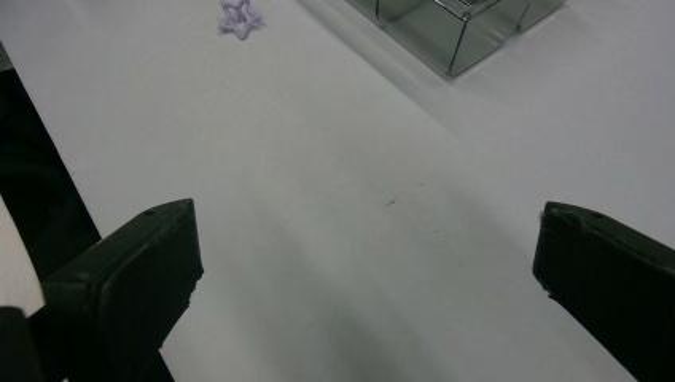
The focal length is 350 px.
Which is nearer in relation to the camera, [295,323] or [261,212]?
[295,323]

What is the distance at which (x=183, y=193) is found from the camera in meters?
0.178

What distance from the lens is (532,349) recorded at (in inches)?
5.60

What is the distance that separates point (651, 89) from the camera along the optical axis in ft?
0.652

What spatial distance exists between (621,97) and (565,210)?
0.166 m

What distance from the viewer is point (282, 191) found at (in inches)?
6.97

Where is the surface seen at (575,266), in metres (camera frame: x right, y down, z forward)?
(0.056, 0.018, 0.081)

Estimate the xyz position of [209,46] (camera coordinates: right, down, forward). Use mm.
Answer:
(-83, -94, 225)

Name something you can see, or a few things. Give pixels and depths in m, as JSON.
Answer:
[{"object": "tray", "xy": [454, 31], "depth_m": 0.173}]

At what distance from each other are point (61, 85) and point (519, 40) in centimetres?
28.9

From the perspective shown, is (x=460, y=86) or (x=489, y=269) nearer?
(x=489, y=269)

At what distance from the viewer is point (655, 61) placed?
208 mm

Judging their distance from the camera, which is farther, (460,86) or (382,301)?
(460,86)

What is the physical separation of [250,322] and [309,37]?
0.577 feet

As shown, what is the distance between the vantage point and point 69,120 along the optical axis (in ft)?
0.661

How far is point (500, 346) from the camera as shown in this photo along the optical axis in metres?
0.143

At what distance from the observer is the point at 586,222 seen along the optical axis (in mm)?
79

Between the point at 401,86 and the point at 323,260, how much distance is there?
0.113 m
